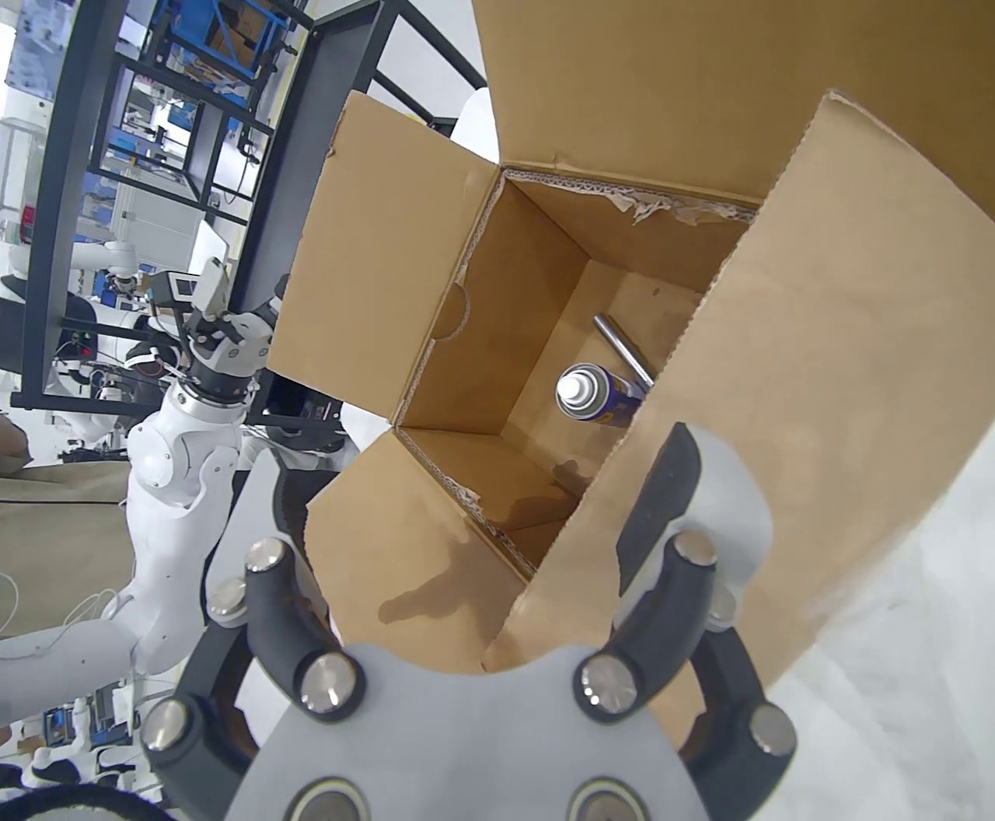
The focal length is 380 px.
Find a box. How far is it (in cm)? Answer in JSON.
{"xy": [651, 110], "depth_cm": 16.7}
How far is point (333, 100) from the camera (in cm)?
67.1
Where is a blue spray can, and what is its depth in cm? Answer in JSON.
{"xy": [588, 392], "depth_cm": 26.7}
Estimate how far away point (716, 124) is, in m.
0.152
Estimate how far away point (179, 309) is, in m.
0.388
